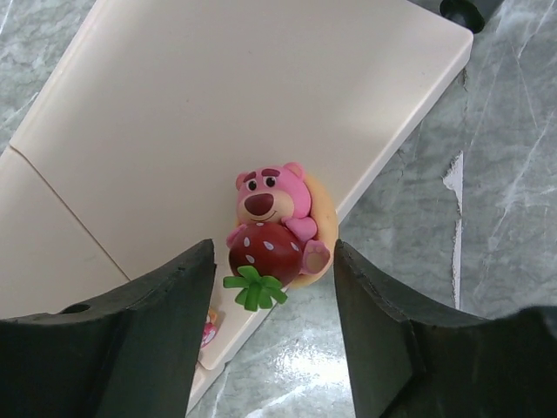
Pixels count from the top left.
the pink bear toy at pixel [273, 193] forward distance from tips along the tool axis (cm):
1.6
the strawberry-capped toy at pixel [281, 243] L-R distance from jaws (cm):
0.4 right
